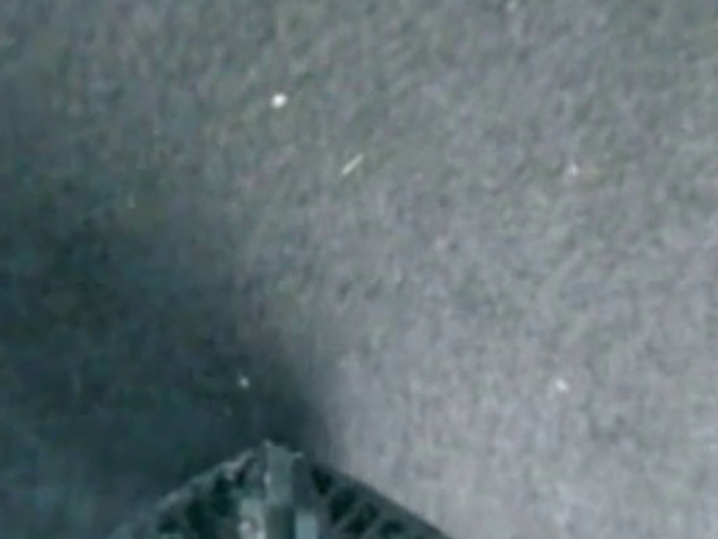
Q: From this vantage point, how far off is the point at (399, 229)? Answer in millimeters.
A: 112 mm.
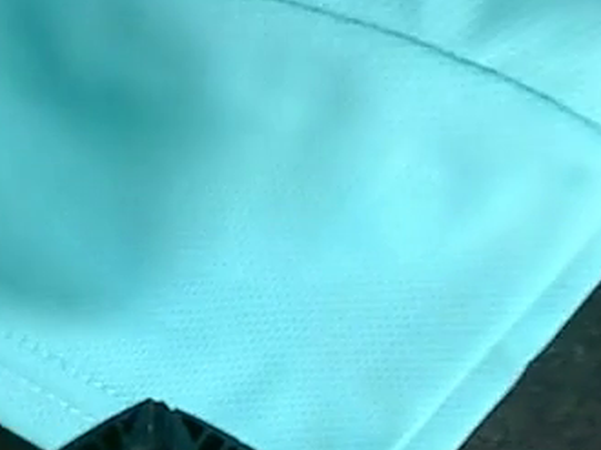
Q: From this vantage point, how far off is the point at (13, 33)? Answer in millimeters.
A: 140 mm.
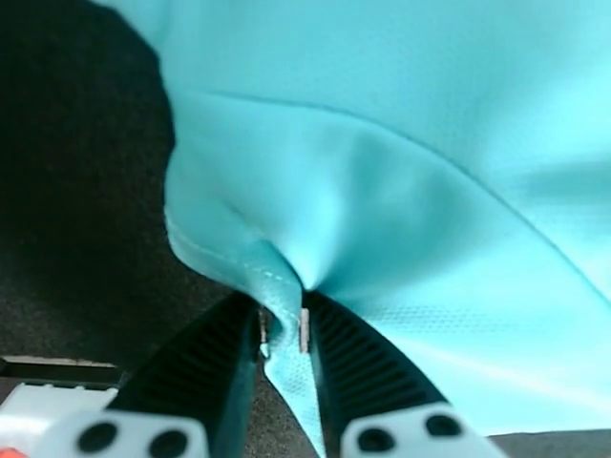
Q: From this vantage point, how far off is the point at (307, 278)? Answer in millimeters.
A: 116 mm.
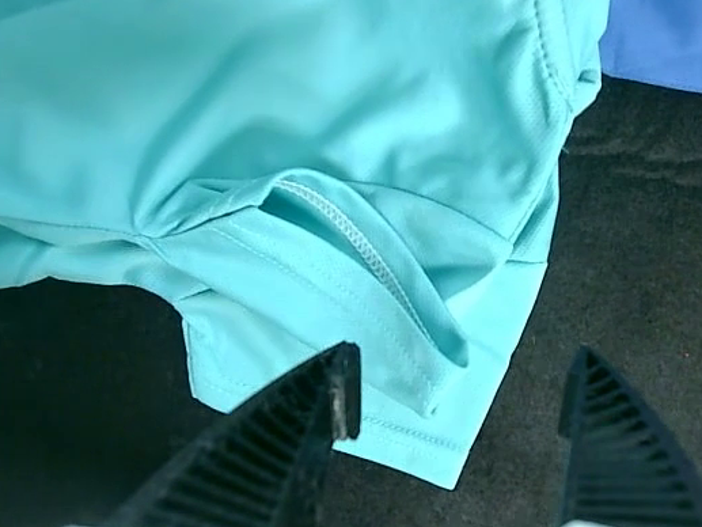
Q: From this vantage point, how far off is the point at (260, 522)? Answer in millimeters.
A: 87 mm.
